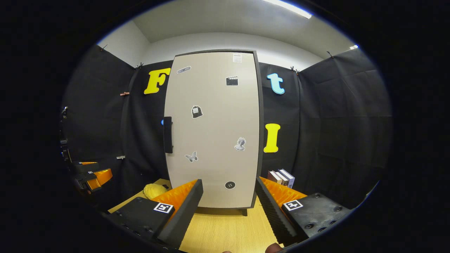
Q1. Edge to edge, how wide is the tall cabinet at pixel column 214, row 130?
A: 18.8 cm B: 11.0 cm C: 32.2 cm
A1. C

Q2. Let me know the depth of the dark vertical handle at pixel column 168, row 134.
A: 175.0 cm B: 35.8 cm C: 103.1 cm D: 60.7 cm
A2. B

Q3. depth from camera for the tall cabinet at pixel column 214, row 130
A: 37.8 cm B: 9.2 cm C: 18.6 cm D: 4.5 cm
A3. A

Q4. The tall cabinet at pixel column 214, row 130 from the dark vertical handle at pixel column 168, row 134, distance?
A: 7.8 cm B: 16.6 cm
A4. B

